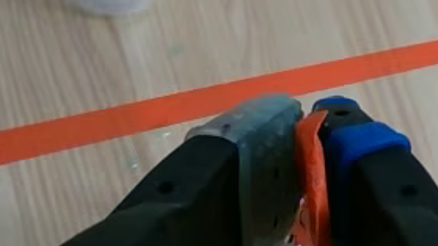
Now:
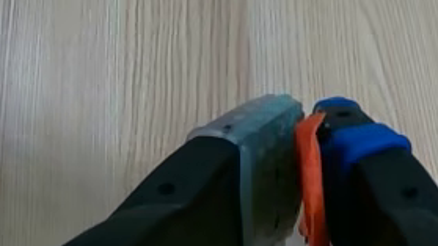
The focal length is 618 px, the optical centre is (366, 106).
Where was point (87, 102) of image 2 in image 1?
out of view
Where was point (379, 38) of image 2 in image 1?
out of view
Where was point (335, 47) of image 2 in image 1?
out of view
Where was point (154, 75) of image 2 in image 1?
out of view
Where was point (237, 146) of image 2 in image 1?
on the gripper
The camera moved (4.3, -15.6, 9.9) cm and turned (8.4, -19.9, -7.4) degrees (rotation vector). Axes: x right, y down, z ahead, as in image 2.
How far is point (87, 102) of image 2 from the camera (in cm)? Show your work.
Match in image 1: out of view, so can't triangulate
Depth ≈ 38.3 cm
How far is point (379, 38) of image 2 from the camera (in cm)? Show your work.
Match in image 1: out of view, so can't triangulate
Depth ≈ 43.0 cm
